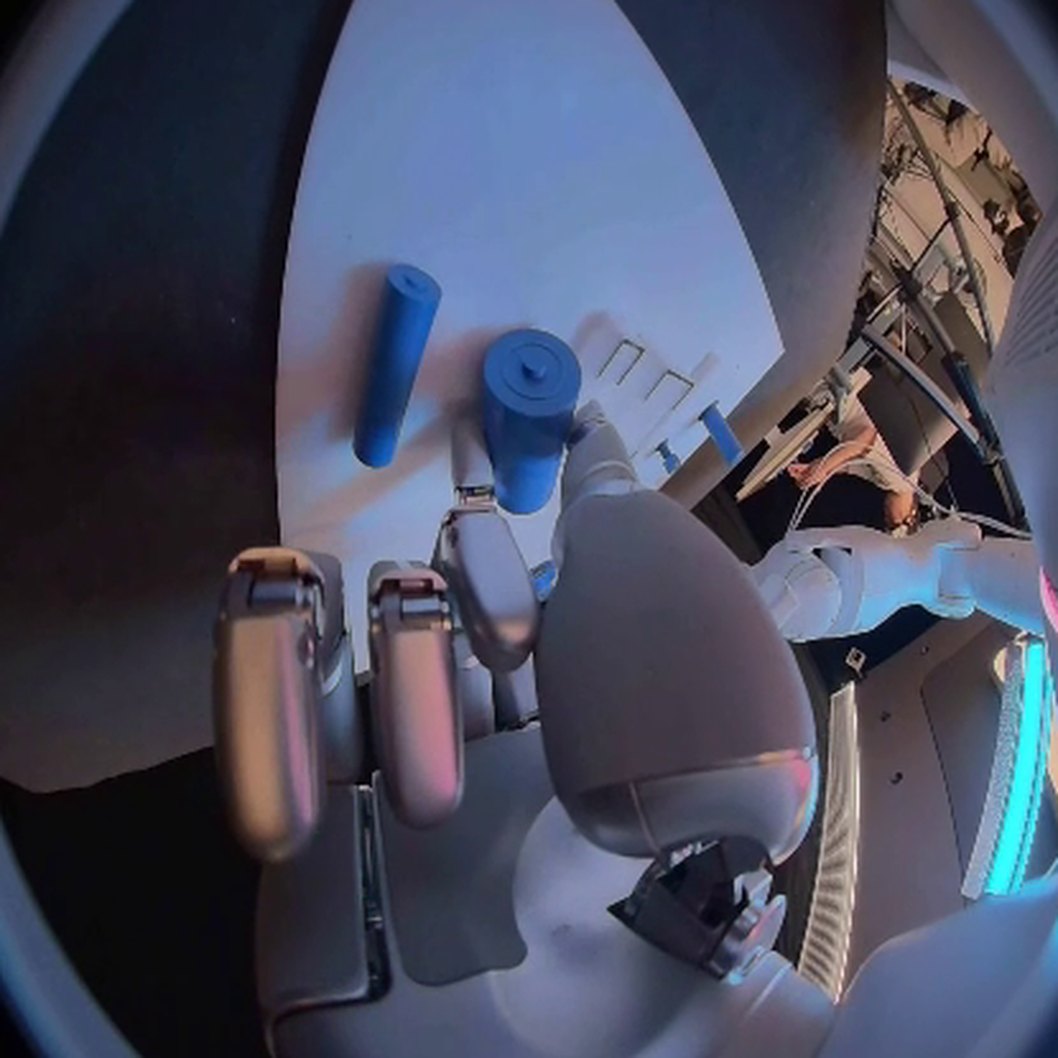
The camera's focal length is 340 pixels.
the slim blue rod end-to-end length - 5.0 cm
the board distance from viewpoint - 6.4 cm
